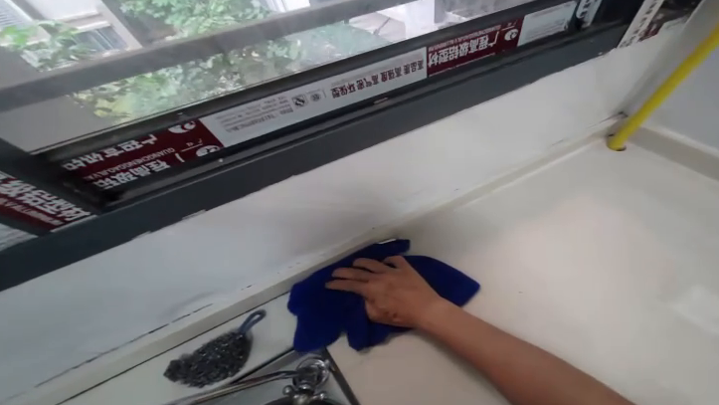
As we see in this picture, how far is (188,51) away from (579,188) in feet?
2.073

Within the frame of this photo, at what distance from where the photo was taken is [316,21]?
252 millimetres

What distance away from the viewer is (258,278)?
446 mm

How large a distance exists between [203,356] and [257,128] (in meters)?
0.347

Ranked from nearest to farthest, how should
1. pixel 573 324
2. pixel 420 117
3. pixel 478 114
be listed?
pixel 420 117
pixel 573 324
pixel 478 114

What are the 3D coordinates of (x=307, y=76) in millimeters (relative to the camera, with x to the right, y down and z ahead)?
(-42, -140, 281)

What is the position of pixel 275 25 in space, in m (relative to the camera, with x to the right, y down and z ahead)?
(-0.060, -0.172, 0.247)

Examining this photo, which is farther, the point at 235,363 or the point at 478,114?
the point at 478,114

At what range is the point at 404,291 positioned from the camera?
394 mm

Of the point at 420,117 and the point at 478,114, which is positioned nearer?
the point at 420,117

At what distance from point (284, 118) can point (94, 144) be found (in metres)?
0.137

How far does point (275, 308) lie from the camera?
45.9 cm

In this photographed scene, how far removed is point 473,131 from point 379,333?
1.257ft

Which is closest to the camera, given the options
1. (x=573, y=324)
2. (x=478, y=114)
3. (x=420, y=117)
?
(x=420, y=117)

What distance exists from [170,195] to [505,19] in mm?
386

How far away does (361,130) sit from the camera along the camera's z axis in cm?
30.7

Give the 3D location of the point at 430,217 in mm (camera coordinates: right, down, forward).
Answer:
(112, 30, 496)

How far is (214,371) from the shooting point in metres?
0.390

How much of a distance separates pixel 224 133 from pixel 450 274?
359 millimetres

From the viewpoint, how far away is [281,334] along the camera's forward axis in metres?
0.436

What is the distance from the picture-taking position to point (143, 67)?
23.3cm

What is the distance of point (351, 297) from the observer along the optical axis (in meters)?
0.431

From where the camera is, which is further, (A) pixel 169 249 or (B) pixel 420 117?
(A) pixel 169 249
